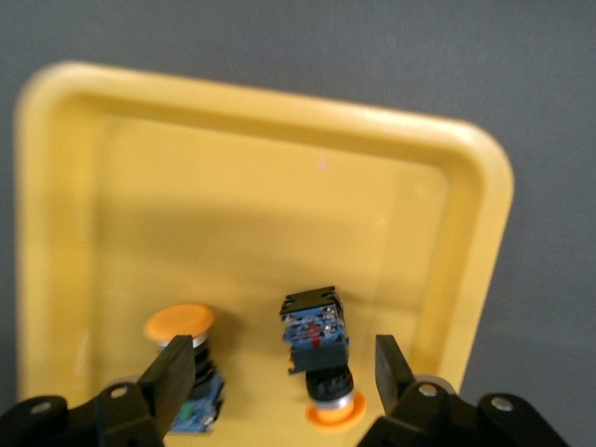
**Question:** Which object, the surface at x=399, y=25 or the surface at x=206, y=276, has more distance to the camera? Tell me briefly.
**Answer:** The surface at x=206, y=276, by depth.

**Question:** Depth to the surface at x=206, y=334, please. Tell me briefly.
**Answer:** Looks like 22.4 cm.

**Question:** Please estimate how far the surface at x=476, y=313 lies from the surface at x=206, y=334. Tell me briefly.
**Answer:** Best guess: 16.0 cm.

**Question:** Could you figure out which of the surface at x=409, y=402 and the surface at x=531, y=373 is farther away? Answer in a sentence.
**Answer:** The surface at x=531, y=373 is more distant.

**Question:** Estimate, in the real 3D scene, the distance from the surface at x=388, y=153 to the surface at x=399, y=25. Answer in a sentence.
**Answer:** It comes to 7.1 cm.

